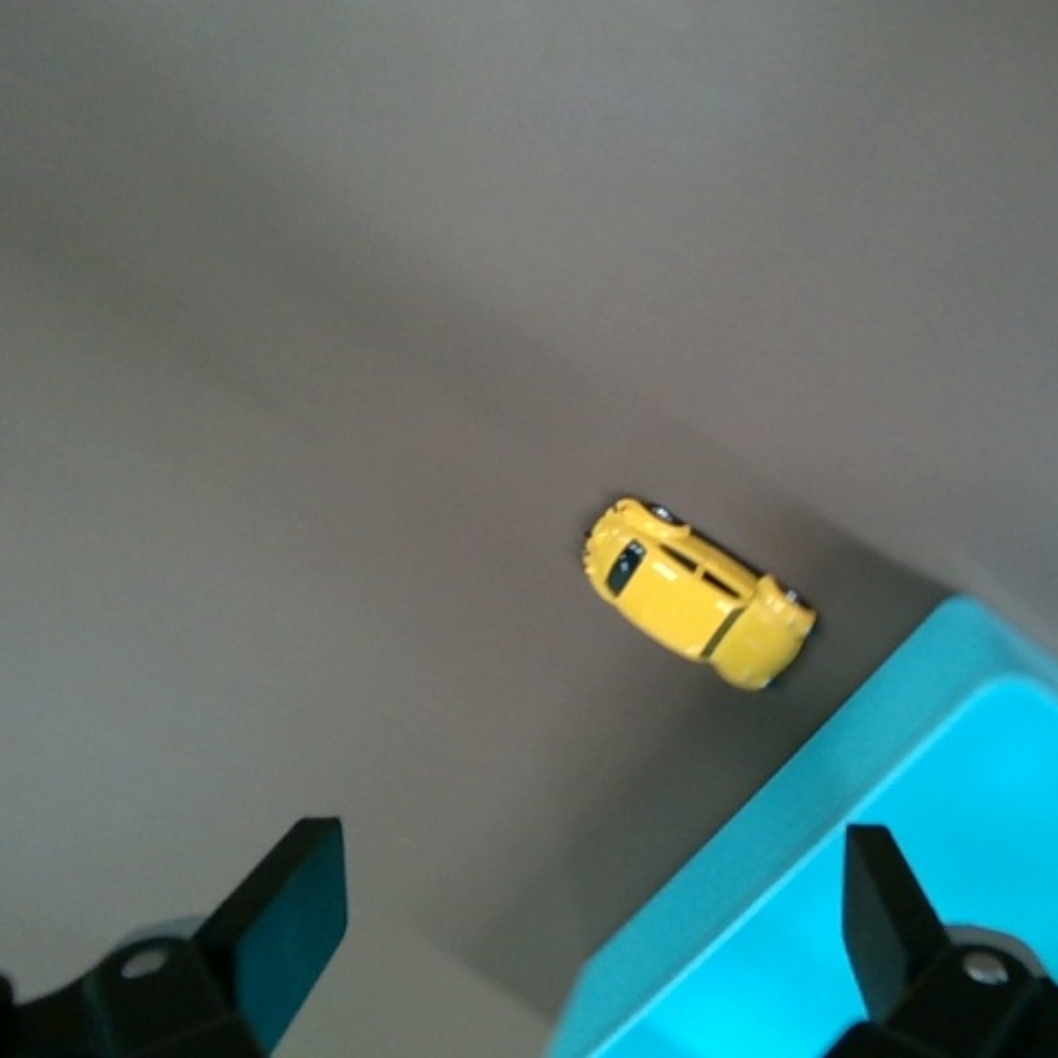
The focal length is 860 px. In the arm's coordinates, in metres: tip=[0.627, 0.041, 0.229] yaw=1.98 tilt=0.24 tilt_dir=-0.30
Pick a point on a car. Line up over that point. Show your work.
Car: pixel (702, 596)
Where the gripper would land: (708, 516)
Offset right in the picture ~ 0.000 m
Offset up in the picture ~ -0.028 m
Picture right, in the arm's axes = (cos(yaw), sin(yaw)) = (cos(1.98), sin(1.98)) = (-0.398, 0.917)
Picture up, in the arm's axes = (-sin(yaw), cos(yaw)) = (-0.917, -0.398)
Move = offset right * picture right + offset up * picture up = 0.000 * (-0.398, 0.917) + (-0.028) * (-0.917, -0.398) = (0.026, 0.011) m
New position = tip + move = (0.627, 0.041) + (0.026, 0.011) = (0.653, 0.052) m
Length of the move = sqrt(0.026**2 + 0.011**2) = 0.028 m
Lined up before the move (within 0.02 m)? 0.028 >= 0.02, so no
